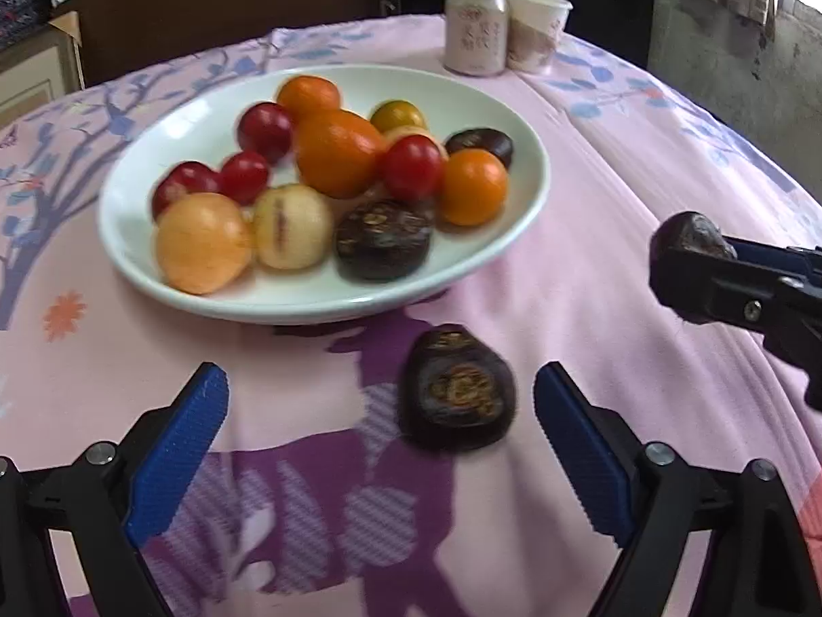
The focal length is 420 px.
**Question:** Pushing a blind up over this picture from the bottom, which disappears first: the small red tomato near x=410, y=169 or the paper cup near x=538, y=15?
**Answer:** the small red tomato

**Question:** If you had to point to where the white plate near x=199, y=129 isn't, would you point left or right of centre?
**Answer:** right

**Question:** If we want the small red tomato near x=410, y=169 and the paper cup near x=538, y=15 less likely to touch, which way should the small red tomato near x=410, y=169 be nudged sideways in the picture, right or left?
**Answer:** left

